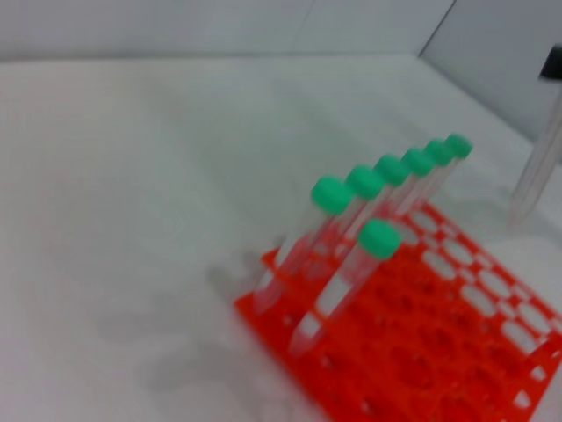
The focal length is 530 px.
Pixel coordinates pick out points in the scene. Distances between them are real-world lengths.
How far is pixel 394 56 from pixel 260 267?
2.140ft

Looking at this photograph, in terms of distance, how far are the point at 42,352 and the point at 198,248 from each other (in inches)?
5.13

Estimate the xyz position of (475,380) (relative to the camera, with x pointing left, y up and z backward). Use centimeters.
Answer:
(-13.3, -11.0, -35.7)

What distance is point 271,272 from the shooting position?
0.32 m

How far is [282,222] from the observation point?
44.3 cm

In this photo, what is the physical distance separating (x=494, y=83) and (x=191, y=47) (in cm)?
58.9

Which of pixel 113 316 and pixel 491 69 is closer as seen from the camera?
pixel 113 316

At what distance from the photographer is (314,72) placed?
717 millimetres

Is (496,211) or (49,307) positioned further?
(496,211)

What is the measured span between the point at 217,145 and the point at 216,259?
14.4 cm

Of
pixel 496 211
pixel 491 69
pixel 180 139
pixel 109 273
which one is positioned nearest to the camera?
pixel 109 273

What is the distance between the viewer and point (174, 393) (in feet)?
0.95

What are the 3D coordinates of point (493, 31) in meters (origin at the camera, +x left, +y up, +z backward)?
(-0.371, 0.310, -0.919)

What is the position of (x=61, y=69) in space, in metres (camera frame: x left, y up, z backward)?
(0.184, 0.124, -0.465)

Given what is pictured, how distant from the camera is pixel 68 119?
1.379 feet

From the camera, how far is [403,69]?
0.90 metres

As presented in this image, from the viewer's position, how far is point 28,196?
34.6 cm

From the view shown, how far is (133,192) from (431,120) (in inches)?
20.59

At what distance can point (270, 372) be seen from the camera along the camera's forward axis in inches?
12.92

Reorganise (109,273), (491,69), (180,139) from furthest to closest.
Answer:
(491,69)
(180,139)
(109,273)

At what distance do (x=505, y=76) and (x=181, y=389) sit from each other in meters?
0.84

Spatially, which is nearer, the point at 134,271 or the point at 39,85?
the point at 134,271

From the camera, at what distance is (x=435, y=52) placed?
3.254ft
